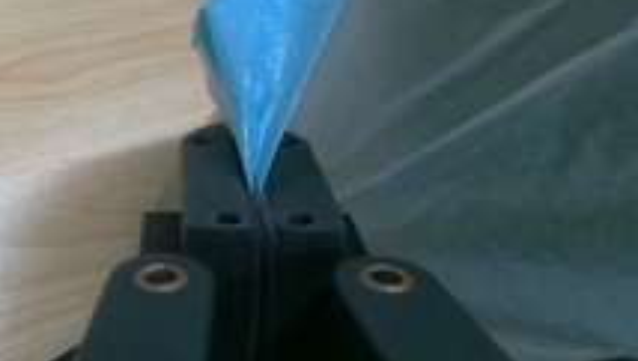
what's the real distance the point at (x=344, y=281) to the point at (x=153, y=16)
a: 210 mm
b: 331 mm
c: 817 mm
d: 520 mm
a
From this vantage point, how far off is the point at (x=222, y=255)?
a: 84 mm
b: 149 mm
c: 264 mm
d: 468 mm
a
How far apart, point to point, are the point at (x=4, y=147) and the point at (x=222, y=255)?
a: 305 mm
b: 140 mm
b
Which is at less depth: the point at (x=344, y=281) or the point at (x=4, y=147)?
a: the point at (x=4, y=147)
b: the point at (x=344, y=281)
b
